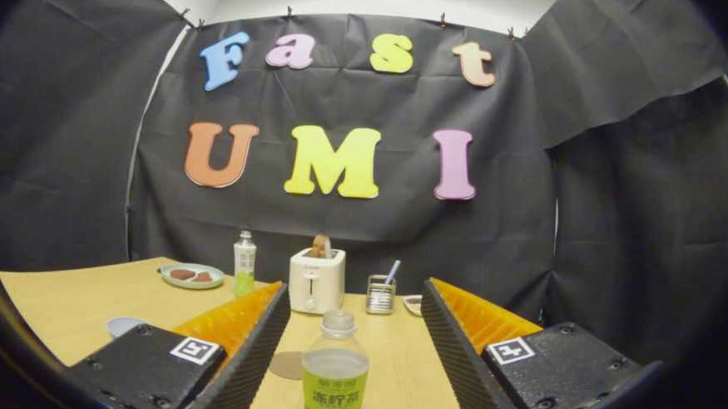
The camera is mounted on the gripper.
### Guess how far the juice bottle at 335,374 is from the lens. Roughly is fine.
Approx. 19 centimetres

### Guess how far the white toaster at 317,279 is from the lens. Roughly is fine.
Approx. 57 centimetres

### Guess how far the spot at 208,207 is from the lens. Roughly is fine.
Approx. 86 centimetres

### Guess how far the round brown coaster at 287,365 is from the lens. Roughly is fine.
Approx. 34 centimetres

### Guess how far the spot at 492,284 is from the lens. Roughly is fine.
Approx. 81 centimetres

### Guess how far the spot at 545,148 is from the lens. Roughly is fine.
Approx. 81 centimetres

